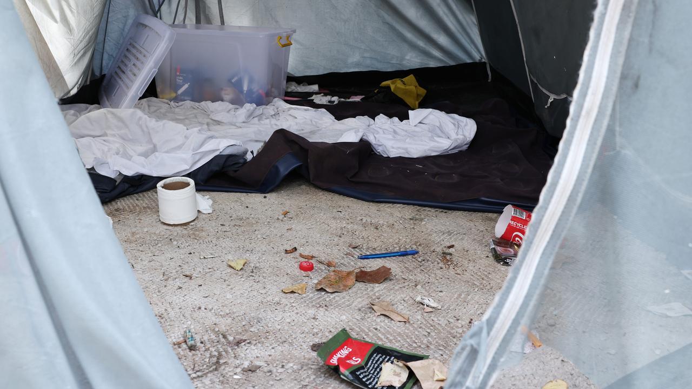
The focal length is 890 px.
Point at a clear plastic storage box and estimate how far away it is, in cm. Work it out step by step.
Pixel: (225, 64)
Edges: (158, 70), (287, 59)
Size in the image = √((287 − 158)² + (70 − 59)²) = 129 px
Actual size ≈ 45.6 cm
Distance from the camera = focal length × actual size / size in the image = 890 × 45.6 / 129 = 314.6 cm
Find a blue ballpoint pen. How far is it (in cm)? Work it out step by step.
Pixel: (388, 255)
Edges: (358, 257), (417, 251)
Size in the image = √((417 − 358)² + (257 − 251)²) = 59 px
Actual size ≈ 15.0 cm
Distance from the camera = focal length × actual size / size in the image = 890 × 15.0 / 59 = 226.3 cm
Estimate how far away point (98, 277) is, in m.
1.568
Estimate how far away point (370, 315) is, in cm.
201.8
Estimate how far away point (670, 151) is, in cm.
153.3
